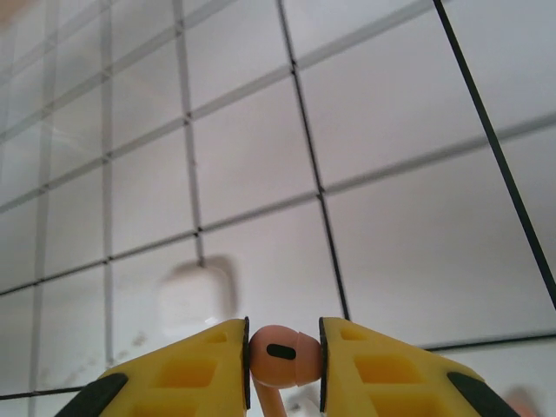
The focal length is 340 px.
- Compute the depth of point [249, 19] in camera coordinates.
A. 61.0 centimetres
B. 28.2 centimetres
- B.
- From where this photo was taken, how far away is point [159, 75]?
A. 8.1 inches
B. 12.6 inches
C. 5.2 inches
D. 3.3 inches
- B.
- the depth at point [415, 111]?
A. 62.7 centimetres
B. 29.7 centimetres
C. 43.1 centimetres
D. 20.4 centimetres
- D.
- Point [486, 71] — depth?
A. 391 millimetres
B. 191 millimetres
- B.
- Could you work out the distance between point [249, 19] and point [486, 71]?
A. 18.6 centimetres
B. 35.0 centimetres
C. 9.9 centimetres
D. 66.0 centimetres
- A.
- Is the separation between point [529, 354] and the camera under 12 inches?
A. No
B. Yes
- B.
